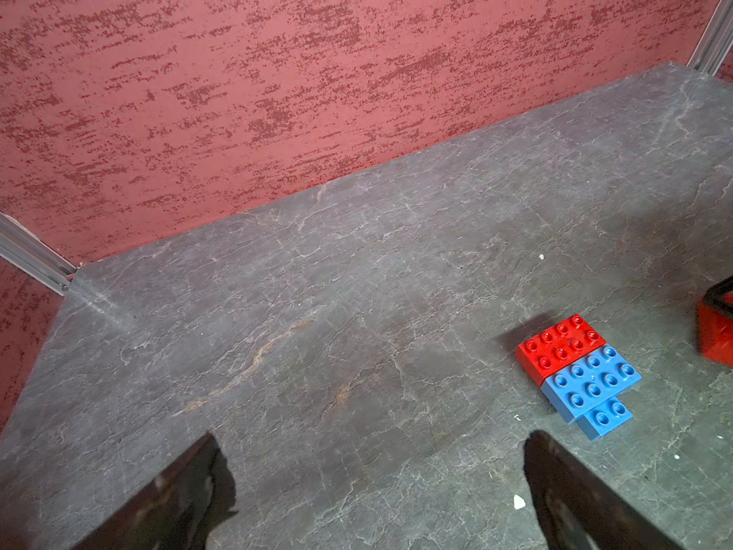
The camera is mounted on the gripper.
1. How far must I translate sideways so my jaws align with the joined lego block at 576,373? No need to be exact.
It's 0.16 m right.
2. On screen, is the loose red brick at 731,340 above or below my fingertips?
The loose red brick at 731,340 appears above the fingertips in the photo.
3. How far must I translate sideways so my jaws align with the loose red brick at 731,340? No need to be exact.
It's 0.30 m right.
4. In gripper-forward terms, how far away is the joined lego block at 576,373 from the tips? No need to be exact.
Approximately 0.12 m.
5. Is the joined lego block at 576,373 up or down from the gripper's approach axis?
Move the gripper down.
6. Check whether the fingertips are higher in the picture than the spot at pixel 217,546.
Yes.
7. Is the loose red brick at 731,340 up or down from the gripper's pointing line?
Go down.
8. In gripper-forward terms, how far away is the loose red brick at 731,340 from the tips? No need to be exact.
The loose red brick at 731,340 is 0.14 m ahead.
